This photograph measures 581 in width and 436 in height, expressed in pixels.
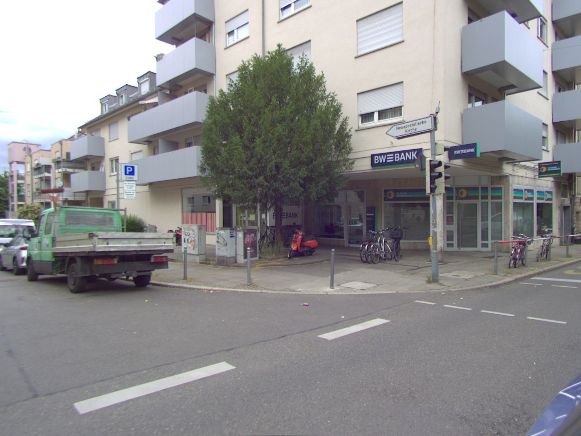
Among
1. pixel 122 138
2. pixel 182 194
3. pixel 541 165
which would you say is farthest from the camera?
pixel 122 138

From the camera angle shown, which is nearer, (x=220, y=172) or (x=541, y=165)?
(x=220, y=172)

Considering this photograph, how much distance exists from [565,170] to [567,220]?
455 cm

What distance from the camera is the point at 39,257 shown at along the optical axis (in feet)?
33.2

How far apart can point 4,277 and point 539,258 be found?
18.9 m

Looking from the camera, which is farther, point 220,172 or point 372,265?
point 220,172

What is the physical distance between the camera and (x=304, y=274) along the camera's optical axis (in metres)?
10.2

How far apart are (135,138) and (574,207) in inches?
1155

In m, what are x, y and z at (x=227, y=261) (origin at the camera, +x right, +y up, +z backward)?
(-2.20, -1.45, -12.56)

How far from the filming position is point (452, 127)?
12.8m

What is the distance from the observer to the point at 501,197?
54.8 feet

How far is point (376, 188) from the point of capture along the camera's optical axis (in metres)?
17.5

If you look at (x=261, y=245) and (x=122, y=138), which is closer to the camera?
(x=261, y=245)

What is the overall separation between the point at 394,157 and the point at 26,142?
5285 cm

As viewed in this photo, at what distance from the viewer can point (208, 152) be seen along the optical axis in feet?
40.4

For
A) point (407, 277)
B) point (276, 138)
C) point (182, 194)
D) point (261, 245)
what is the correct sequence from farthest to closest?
1. point (182, 194)
2. point (261, 245)
3. point (276, 138)
4. point (407, 277)

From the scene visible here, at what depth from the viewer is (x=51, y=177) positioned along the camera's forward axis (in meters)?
38.7

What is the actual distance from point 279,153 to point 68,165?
104 ft

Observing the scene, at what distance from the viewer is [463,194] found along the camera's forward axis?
649 inches

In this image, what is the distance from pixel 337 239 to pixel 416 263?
699 centimetres

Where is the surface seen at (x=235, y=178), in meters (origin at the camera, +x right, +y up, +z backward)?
(-1.75, 1.21, -11.46)

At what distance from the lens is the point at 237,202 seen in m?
12.4

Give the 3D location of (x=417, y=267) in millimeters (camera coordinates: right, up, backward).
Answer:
(3984, -1492, -11407)
